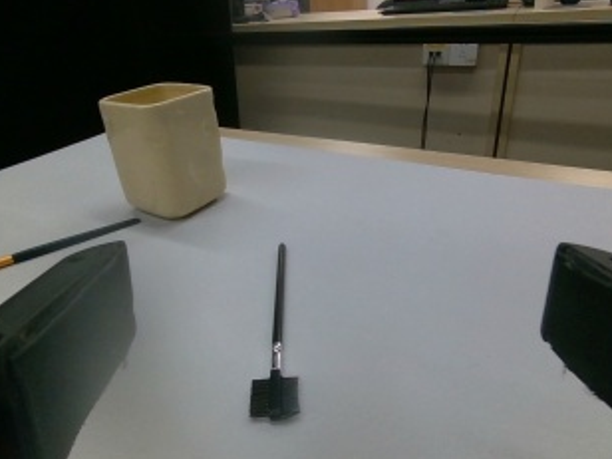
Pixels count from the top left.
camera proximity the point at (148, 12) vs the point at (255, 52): The point at (148, 12).
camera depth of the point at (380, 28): 117.3 cm.
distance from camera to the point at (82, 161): 57.8 cm.
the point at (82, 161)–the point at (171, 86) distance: 23.3 cm.
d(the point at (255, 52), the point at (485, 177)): 140.6 cm.
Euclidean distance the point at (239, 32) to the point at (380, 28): 53.6 cm.
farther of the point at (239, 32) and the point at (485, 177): The point at (239, 32).
